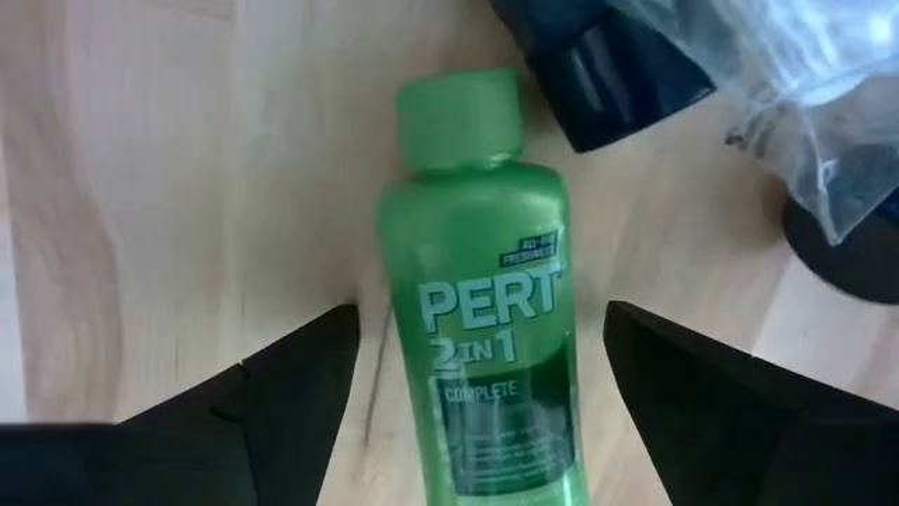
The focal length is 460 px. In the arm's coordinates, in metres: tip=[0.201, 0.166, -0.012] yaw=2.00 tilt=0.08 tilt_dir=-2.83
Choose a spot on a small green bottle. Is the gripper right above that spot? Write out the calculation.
Small green bottle: pixel (478, 309)
Going straight down, the gripper lands at: (491, 328)
Error right in the image ≈ -0.006 m
Error up in the image ≈ 0.017 m
Image right, in the arm's axes = (cos(yaw), sin(yaw)) = (cos(2.00), sin(2.00)) = (-0.416, 0.909)
Image up, in the arm's axes = (-sin(yaw), cos(yaw)) = (-0.909, -0.416)
Move = error right * image right + error up * image up = -0.006 * (-0.416, 0.909) + 0.017 * (-0.909, -0.416) = (-0.013, -0.013) m
New position = tip + move = (0.201, 0.166) + (-0.013, -0.013) = (0.188, 0.153) m
Distance to move = sqrt((-0.013)^2 + (-0.013)^2) = 0.018 m
Lined up (within 0.02 m)? 0.018 < 0.02, so yes
